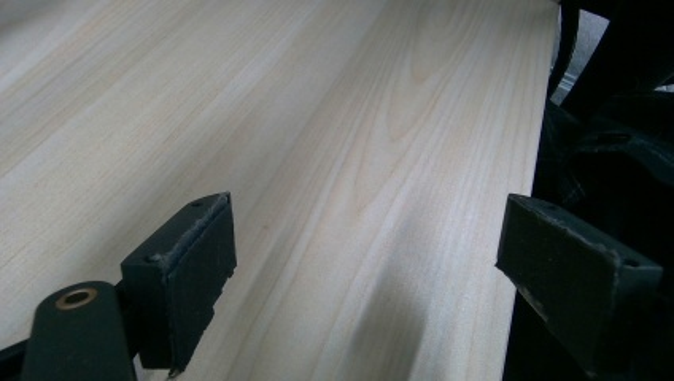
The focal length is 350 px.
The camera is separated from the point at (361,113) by 163 millimeters.
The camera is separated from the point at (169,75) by 155 millimeters.
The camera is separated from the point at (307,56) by 175 millimeters.
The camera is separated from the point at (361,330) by 118 millimeters.
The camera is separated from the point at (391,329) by 120 millimeters.
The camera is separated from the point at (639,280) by 60 millimeters.
